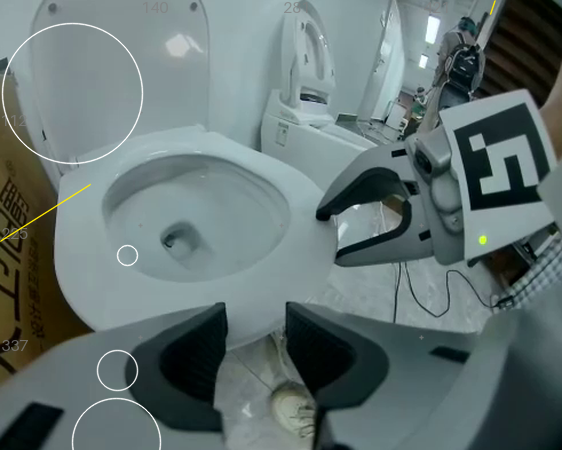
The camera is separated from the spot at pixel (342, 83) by 139.8 cm.
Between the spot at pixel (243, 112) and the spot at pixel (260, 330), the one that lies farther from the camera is the spot at pixel (243, 112).
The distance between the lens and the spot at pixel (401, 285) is 73.9 cm.
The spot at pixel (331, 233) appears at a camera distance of 17.7 cm.
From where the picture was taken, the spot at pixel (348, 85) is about 151.8 cm away.
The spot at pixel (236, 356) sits 41.9 cm from the camera.
